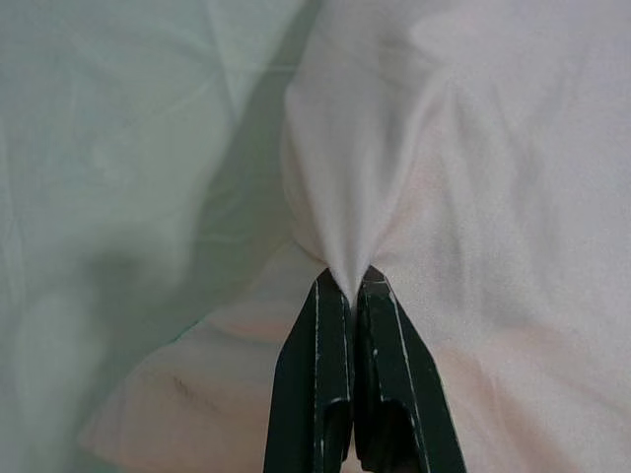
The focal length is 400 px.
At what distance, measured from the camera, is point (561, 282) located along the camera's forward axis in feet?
0.42

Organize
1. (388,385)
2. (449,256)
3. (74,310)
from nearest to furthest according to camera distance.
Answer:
(388,385)
(449,256)
(74,310)

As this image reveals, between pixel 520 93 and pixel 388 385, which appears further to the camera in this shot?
pixel 520 93

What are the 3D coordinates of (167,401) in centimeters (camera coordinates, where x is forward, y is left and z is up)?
(15.4, 5.9, -6.4)

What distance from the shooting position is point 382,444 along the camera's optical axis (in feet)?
0.23

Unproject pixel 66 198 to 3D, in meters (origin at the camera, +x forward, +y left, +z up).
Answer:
(0.364, 0.231, 0.035)

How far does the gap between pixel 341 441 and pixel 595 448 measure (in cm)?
10.3

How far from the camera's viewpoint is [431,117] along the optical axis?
0.13 meters

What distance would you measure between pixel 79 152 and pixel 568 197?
0.40 metres

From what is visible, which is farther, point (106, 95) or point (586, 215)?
point (106, 95)

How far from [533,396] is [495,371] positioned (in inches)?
0.60

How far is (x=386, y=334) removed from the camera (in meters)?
0.07

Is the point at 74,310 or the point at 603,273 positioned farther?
the point at 74,310

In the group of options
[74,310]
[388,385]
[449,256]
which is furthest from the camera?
[74,310]

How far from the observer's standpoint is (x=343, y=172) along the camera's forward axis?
11.1 centimetres

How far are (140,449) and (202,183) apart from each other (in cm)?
24.2

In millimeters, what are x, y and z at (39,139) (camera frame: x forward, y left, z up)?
(385, 271, 95)

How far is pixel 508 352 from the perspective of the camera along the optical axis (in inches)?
4.81

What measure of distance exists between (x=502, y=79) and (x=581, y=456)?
127mm

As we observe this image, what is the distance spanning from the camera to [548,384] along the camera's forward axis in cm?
12.4

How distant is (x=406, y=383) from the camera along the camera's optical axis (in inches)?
2.64

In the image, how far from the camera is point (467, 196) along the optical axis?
125 millimetres

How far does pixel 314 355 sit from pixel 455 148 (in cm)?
8.7
